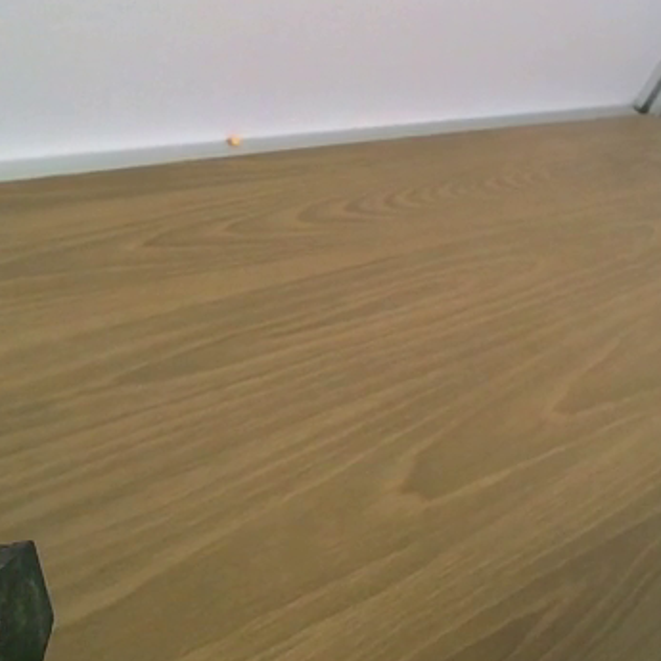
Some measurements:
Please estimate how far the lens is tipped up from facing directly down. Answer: 48°.
